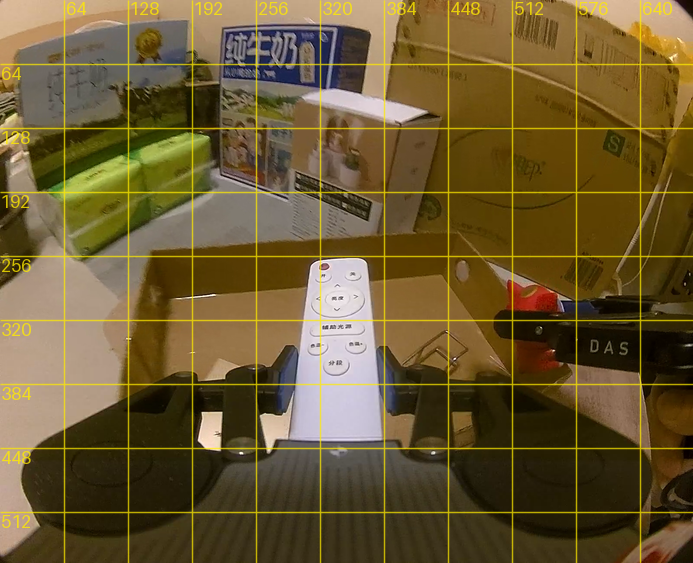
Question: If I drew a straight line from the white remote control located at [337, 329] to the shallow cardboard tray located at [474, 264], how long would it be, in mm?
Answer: Somewhere around 244 mm.

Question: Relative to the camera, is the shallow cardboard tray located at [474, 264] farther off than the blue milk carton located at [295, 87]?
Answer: no

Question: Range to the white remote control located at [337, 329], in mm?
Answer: I'd estimate 149 mm.

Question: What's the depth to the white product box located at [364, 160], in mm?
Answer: The white product box located at [364, 160] sits about 318 mm away.

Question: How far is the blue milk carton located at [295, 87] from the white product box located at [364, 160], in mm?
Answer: approx 184 mm

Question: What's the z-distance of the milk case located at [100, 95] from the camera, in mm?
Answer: It's roughly 295 mm from the lens.

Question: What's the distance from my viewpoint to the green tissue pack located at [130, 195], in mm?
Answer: I'd estimate 363 mm.

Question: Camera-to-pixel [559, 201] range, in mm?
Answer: Estimated at 345 mm.

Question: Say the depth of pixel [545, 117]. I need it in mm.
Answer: The depth is 300 mm.

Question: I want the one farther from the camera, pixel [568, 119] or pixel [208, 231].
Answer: Pixel [208, 231] is farther.

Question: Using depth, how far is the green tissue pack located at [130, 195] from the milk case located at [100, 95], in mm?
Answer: About 155 mm.

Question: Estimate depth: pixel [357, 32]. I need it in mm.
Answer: It's 348 mm away.

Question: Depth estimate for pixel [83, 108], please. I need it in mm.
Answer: Pixel [83, 108] sits about 282 mm away.

